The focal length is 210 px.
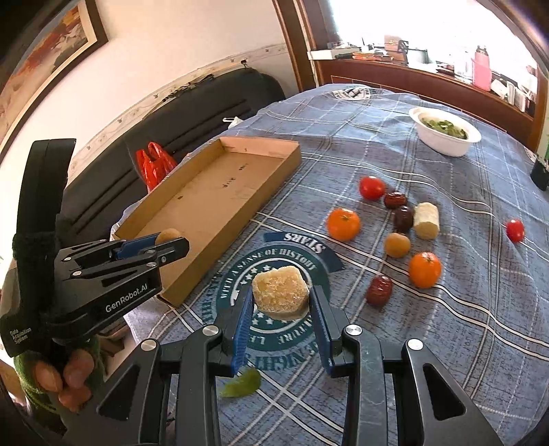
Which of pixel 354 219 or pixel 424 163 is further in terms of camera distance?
pixel 424 163

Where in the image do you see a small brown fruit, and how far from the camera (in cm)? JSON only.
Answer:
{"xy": [397, 244], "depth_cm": 18.8}

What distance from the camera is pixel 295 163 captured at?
325 millimetres

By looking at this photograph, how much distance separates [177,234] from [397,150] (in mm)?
337

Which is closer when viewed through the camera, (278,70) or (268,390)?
(268,390)

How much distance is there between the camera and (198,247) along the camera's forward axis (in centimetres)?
26.8

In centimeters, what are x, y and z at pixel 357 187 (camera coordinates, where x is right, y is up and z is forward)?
(10.8, 6.7, 27.6)

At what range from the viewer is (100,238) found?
101.5 cm

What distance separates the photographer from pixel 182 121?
3.356 ft

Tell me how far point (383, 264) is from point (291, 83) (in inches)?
66.16

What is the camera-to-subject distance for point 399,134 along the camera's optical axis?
0.335 m

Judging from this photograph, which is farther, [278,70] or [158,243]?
[278,70]

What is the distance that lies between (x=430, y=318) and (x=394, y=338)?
0.127ft

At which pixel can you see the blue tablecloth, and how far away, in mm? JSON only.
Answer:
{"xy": [395, 161], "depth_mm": 280}

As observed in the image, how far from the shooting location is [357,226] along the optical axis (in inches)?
8.31

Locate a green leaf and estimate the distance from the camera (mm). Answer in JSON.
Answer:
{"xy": [242, 383], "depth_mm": 150}

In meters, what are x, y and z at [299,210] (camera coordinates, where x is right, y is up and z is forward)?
(0.025, 0.034, 0.272)

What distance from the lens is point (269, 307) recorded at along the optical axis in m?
0.108

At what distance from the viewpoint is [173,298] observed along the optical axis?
20.7 centimetres

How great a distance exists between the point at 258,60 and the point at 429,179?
1.597 metres

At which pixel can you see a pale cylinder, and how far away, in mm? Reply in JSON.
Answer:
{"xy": [426, 220], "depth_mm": 183}
